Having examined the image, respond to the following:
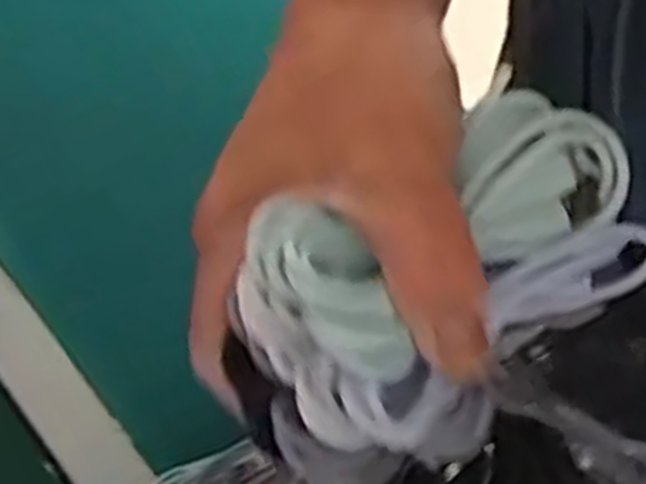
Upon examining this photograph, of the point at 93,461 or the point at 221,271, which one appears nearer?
the point at 221,271

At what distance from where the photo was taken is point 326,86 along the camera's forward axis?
296 mm

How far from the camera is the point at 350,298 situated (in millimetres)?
278

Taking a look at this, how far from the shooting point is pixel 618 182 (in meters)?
0.312

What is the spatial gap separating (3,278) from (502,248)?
0.409 m

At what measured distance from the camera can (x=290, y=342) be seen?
29.7 cm

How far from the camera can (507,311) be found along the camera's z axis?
1.006ft

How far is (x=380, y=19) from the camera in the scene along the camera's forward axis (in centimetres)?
30.4

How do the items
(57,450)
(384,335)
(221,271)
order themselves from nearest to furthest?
(384,335) < (221,271) < (57,450)

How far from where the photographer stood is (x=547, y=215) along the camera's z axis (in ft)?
1.002

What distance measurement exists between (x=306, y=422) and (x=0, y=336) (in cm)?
37.6

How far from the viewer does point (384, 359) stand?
0.274m

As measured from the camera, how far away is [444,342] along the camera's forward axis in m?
0.278

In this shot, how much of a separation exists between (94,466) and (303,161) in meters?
0.375

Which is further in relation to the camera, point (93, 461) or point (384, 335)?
point (93, 461)

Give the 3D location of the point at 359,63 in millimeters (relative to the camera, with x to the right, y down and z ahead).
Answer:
(11, -53, 298)

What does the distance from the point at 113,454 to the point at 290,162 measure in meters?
0.367

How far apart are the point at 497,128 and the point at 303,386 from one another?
9.6 centimetres

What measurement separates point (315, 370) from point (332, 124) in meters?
0.072

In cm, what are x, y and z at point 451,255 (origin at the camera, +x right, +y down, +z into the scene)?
(3.5, 0.4, 28.0)

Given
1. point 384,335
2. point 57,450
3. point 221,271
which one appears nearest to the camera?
point 384,335

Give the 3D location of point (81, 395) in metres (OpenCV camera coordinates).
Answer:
(-0.146, 0.093, 0.614)

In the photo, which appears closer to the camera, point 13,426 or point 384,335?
point 384,335
